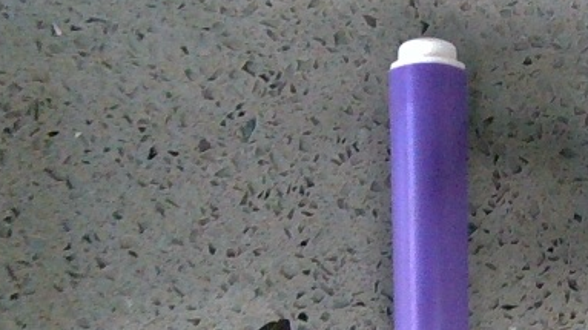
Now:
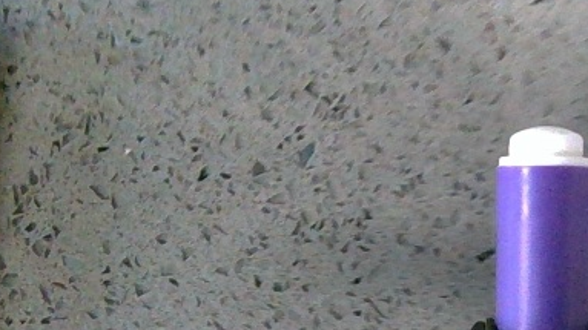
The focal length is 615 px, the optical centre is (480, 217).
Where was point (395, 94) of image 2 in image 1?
[327, 69]
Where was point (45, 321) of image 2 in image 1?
[14, 297]
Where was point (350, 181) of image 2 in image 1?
[291, 152]
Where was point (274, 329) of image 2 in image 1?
[230, 291]
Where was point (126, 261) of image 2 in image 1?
[86, 237]
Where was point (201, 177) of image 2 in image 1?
[151, 155]
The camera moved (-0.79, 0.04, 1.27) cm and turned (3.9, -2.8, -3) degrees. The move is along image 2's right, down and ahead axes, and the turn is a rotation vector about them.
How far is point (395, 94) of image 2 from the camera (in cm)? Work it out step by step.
In image 1: (327, 69)
Lens distortion: small
Without the rotation = (327, 69) rotated by (-3.9, 2.8, 3) degrees = (367, 107)
Parallax in x = 367 - 395 = -28 px
Pixels from centre = 367 - 480 = -113 px
Depth = (focal length * move right - pixels from centre * move ahead) / parallax = (615 * (-0.79) - (-113) * 1.27) / (-28) = (-485.85 - (-143.51)) / (-28) = -342.34 / (-28) = 12.2 cm
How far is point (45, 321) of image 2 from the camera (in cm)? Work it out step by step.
In image 1: (14, 297)
Lens distortion: too large to triangulate
Estimated depth ≈ 12.0 cm
